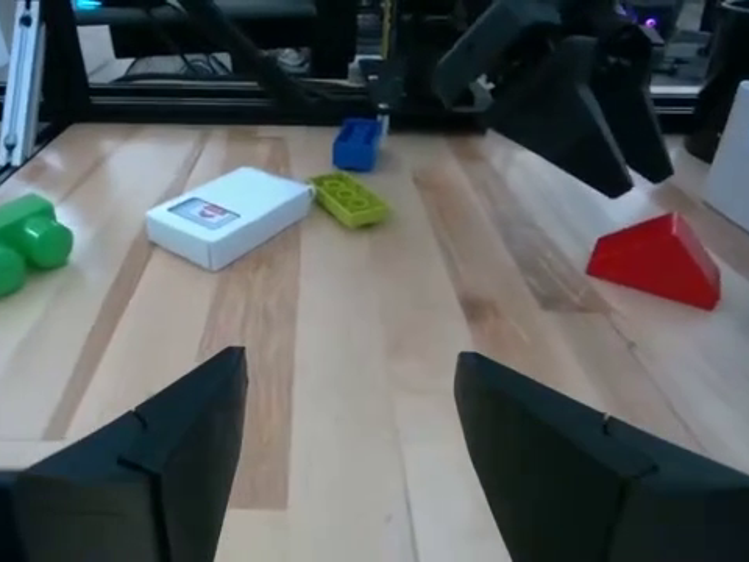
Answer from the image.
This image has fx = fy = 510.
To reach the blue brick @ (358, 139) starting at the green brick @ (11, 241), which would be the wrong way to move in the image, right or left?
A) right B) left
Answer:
B) left
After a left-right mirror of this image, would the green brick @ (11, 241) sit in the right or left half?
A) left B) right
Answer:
B) right
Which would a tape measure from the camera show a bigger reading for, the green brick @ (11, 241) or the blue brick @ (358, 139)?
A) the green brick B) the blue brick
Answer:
B) the blue brick
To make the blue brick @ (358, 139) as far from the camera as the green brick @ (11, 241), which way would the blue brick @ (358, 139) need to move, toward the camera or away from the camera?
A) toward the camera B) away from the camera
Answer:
A) toward the camera
